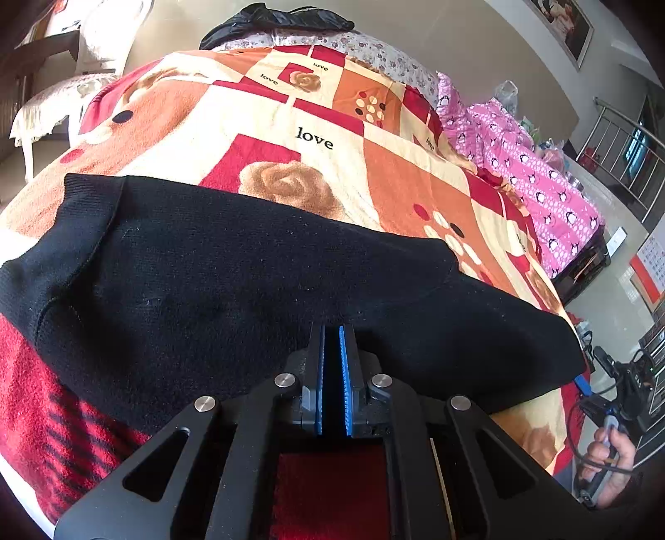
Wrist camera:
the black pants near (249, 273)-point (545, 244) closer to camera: black pants near (249, 273)
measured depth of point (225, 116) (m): 0.274
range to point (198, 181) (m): 0.190
